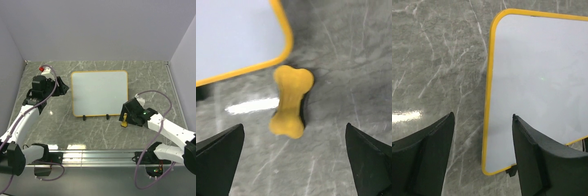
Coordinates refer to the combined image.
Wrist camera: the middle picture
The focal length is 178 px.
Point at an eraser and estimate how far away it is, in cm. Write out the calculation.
Position in the image: (290, 101)
Endpoints: (282, 134), (295, 68)
Apparent size = √((295 − 282)² + (134 − 68)²) = 67 px
Actual size ≈ 7.0 cm
Distance = focal length × actual size / apparent size = 178 × 7.0 / 67 = 18.6 cm
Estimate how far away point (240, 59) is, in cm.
15.6
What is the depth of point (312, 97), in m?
0.187
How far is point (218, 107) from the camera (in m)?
0.213
